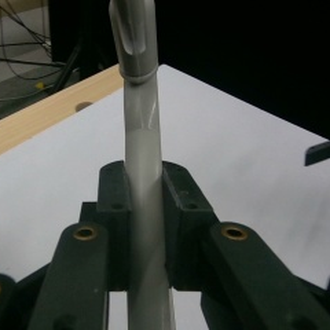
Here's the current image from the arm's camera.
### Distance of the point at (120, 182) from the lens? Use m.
0.09

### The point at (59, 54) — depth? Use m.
1.54

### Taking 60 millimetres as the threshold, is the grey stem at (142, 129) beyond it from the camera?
Yes

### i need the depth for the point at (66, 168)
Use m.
0.44

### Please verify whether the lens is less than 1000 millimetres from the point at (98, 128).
Yes

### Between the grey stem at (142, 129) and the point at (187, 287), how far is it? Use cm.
6

